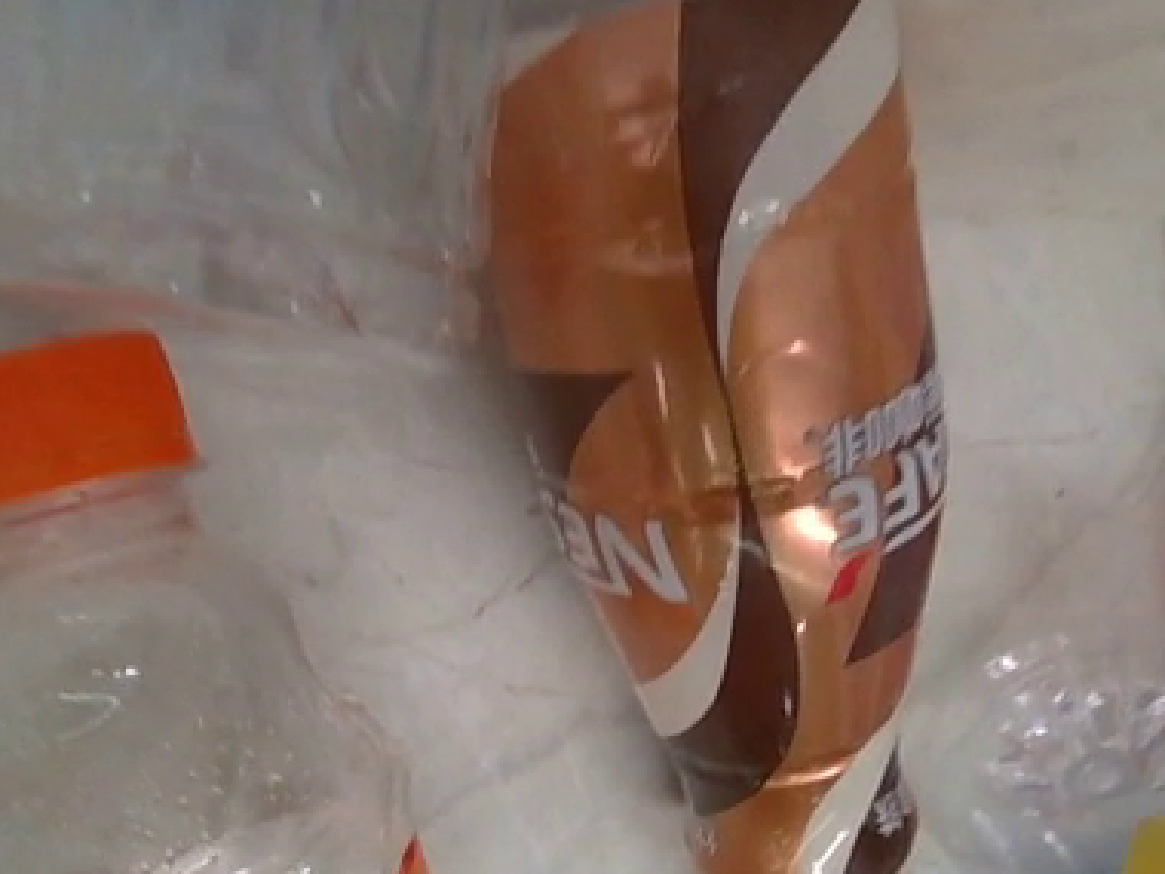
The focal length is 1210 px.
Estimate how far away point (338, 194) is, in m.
0.179
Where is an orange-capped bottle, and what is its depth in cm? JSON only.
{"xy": [139, 731], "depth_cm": 13.1}
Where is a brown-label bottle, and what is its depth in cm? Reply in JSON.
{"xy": [721, 513], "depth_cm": 15.3}
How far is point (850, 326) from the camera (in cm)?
14.8
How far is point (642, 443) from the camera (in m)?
0.152
